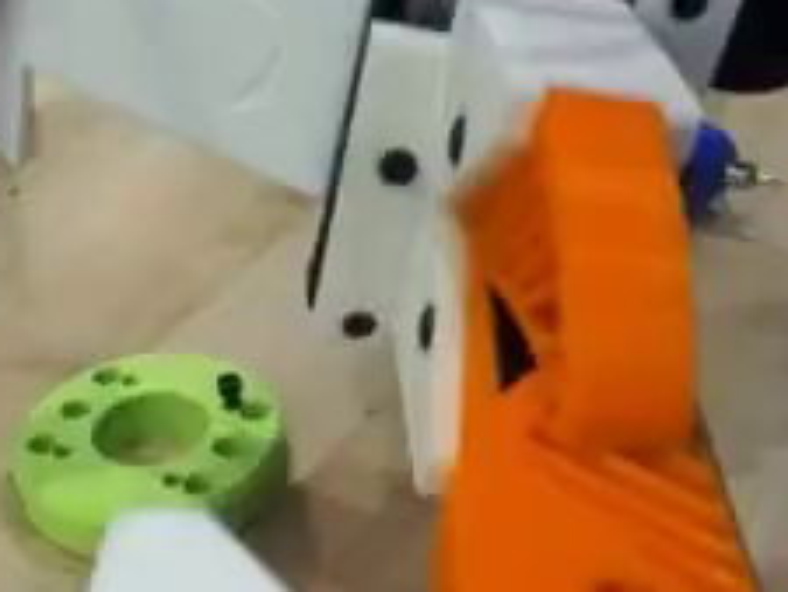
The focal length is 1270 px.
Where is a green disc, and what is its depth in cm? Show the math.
Location: (155, 432)
Opposite edges: (12, 477), (283, 422)
Size in pixels = sqrt((283 - 12)**2 + (477 - 422)**2) = 277 px
True size ~ 8.7 cm
Depth = focal length * true size / size in pixels = 1270 * 8.7 / 277 = 39.9 cm
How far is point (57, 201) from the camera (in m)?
0.583
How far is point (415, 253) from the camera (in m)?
0.258
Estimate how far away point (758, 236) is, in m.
0.552
